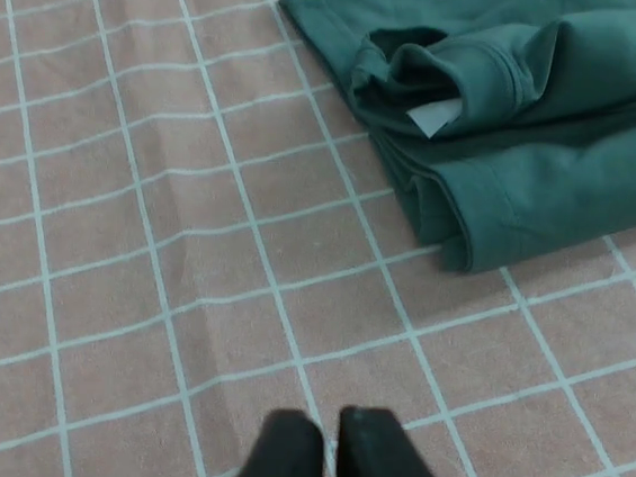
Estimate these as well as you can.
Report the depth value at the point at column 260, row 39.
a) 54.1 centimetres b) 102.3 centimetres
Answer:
a
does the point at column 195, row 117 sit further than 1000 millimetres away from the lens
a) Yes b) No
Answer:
b
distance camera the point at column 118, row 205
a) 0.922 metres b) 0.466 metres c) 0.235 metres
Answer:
b
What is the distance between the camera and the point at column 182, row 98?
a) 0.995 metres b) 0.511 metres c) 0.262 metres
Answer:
b
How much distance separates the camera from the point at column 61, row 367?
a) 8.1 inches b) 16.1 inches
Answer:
b
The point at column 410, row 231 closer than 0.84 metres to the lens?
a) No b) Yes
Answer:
b
